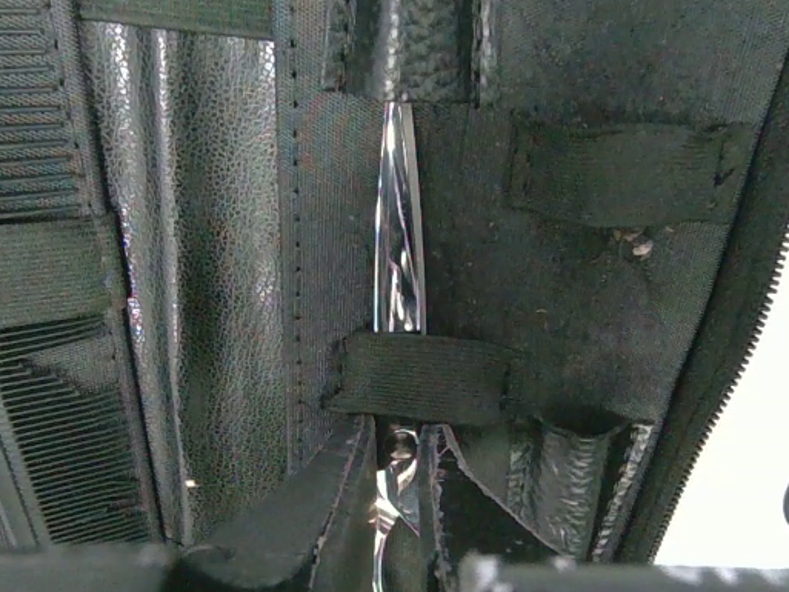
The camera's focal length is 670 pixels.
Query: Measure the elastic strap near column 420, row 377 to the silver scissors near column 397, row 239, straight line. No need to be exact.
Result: Looks like 3 cm.
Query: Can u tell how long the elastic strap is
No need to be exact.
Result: It's 4 cm long.
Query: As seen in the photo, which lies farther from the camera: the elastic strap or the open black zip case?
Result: I'd go with the elastic strap.
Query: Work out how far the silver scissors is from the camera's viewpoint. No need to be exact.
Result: It's about 13 cm away.
